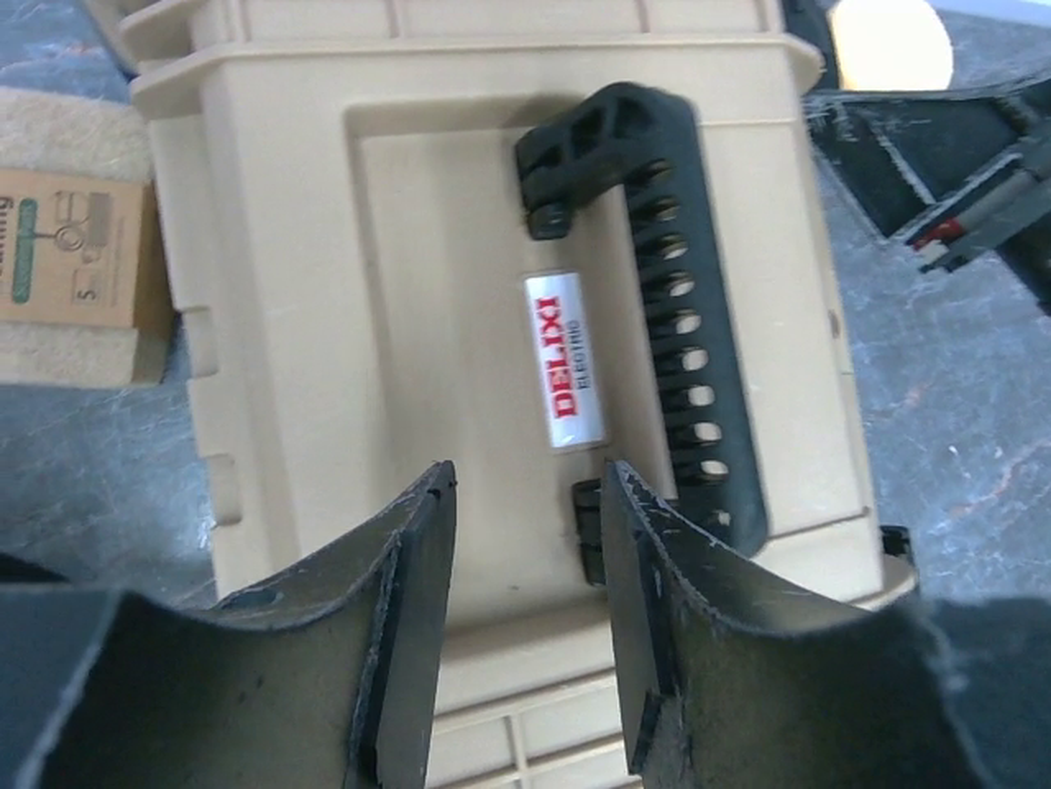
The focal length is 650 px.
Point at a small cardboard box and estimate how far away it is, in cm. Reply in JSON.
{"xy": [82, 258], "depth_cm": 31.9}
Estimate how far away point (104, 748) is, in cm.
3.3
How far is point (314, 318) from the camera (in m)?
0.19
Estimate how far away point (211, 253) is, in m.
0.21
